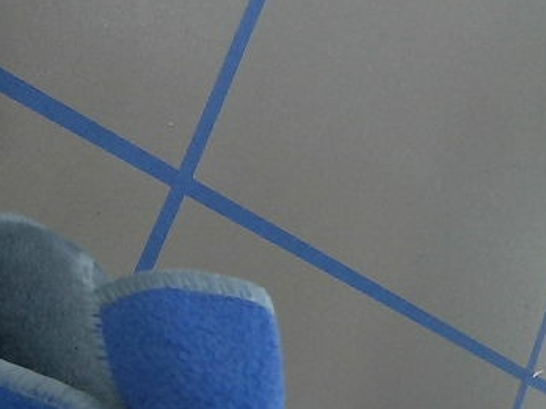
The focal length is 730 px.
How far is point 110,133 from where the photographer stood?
362mm

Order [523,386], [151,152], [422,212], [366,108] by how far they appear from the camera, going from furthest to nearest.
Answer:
[523,386], [422,212], [366,108], [151,152]

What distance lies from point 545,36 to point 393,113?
0.618 ft

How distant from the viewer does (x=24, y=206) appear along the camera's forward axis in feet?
1.10

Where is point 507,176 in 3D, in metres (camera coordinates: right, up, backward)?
(0.182, 0.023, -0.594)

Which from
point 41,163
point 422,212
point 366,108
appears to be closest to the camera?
point 41,163

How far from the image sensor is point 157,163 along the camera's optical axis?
38.3cm

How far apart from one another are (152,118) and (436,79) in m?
0.23

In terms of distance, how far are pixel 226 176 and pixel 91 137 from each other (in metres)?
0.09

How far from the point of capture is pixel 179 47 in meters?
0.38

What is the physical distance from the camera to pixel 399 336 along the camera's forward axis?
20.83 inches

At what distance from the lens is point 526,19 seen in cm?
58.6

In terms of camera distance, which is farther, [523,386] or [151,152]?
[523,386]

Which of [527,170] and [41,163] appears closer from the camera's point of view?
[41,163]

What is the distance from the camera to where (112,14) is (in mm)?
355

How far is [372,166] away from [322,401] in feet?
0.52

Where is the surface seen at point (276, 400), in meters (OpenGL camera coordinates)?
(0.001, -0.044, -0.166)

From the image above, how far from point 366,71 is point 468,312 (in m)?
0.22

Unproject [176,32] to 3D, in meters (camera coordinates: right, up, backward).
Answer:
(-0.051, 0.092, -0.381)

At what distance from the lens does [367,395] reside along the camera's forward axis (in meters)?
0.52

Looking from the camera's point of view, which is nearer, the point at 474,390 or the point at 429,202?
the point at 429,202

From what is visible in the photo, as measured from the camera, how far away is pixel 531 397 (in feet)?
2.14

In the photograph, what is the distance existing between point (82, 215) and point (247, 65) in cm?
13.0
